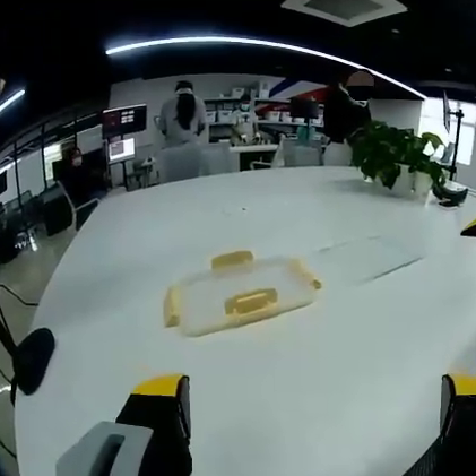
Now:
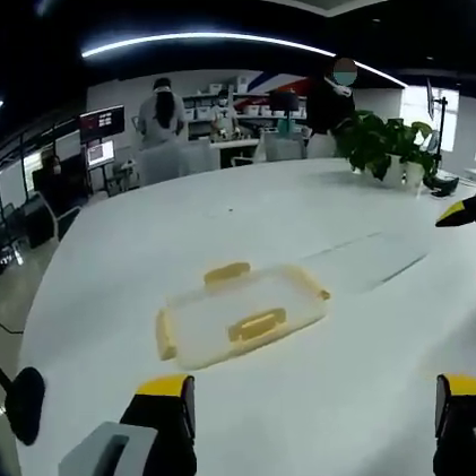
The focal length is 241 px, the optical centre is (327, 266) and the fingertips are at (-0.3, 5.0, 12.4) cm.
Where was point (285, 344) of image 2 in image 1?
[277, 322]
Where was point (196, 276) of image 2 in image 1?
[204, 260]
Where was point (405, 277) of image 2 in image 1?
[398, 276]
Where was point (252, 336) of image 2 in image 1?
[246, 311]
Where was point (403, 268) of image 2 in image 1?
[395, 268]
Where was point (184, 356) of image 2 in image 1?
[186, 325]
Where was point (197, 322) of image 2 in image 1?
[201, 298]
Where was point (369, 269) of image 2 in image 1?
[364, 266]
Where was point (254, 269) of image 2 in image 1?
[257, 258]
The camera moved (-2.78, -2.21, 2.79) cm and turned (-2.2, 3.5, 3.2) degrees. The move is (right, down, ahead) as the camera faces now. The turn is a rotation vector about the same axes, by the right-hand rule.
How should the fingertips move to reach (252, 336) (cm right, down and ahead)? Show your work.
Match in image 1: (246, 311)
Lens distortion: small
Without the rotation = (246, 311) rotated by (2.2, -3.5, -3.2) degrees = (232, 307)
Disparity in y = 307 - 336 = -29 px
Pixels from centre = 307 - 266 = 41 px
Depth = (focal length × move down - pixels from centre × move ahead) / disparity = (241 × (-2.21) - 41 × 2.79) / (-29) = (-532.61 - 114.39) / (-29) = -647 / (-29) = 22.3 cm
Right of the camera ≈ -7.4 cm
Down from the camera ≈ 6.9 cm
Offset = (right, down, depth) - fingertips = (-7.4, 6.9, 22.3) - (-0.3, 5.0, 12.4) = (-7.1, 1.9, 9.9) cm
Between the fingers? no
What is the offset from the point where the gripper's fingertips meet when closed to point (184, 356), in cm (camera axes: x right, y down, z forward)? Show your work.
Match in image 1: (186, 325)
Lens distortion: too large to triangulate
Estimated depth ≈ 19.5 cm
Right of the camera ≈ -14.1 cm
Down from the camera ≈ 9.0 cm
Offset = (right, down, depth) - fingertips = (-14.1, 9.0, 19.5) - (-0.3, 5.0, 12.4) = (-13.8, 4.0, 7.1) cm
Between the fingers? no
